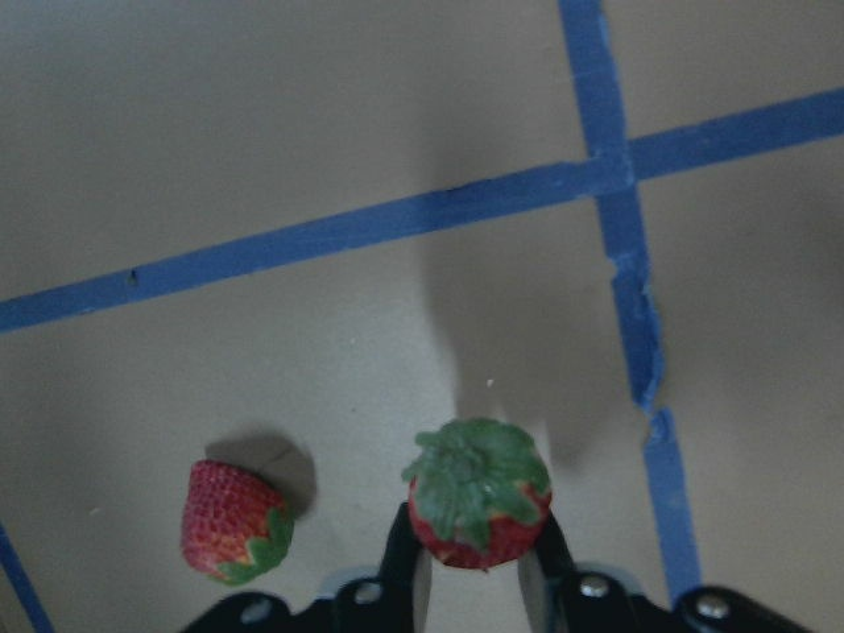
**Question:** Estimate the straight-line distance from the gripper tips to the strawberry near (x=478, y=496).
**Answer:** roughly 3.3cm

